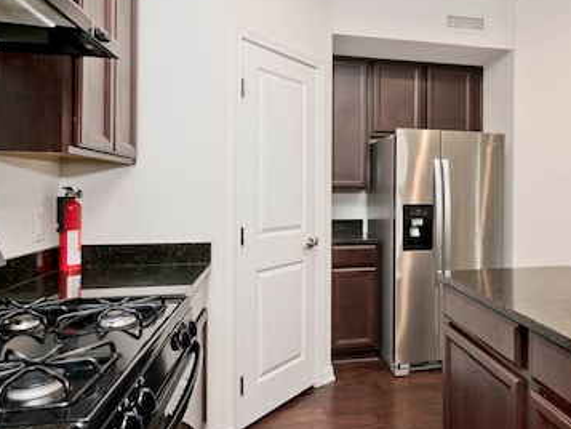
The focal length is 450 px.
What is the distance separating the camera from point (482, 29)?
3.07 metres

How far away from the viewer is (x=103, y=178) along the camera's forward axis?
226 cm

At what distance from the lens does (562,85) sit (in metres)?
2.86

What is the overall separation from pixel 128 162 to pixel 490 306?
1644mm

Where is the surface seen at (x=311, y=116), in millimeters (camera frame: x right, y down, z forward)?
(171, -608, 2763)

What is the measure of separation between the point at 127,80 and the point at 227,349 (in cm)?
131

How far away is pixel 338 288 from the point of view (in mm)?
3193

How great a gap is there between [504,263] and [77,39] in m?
2.94

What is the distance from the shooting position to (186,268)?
2173 mm

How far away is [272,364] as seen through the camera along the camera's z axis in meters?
2.57

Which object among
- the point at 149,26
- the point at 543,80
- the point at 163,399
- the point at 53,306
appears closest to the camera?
the point at 163,399

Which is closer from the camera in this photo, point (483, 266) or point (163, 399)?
point (163, 399)

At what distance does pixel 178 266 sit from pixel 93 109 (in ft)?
2.65

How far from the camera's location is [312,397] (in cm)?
276

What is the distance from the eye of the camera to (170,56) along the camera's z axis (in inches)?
87.8

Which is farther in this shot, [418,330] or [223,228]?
[418,330]

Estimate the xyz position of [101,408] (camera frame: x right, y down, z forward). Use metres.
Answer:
(-0.29, 0.31, 0.82)

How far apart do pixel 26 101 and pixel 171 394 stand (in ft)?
3.46

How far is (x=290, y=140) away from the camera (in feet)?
8.63

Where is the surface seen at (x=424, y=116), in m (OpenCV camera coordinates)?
(1.12, -0.79, 3.46)

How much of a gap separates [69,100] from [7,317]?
69 cm

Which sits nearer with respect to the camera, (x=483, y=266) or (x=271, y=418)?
(x=271, y=418)

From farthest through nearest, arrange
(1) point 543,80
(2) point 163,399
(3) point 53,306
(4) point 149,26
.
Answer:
1. (1) point 543,80
2. (4) point 149,26
3. (3) point 53,306
4. (2) point 163,399
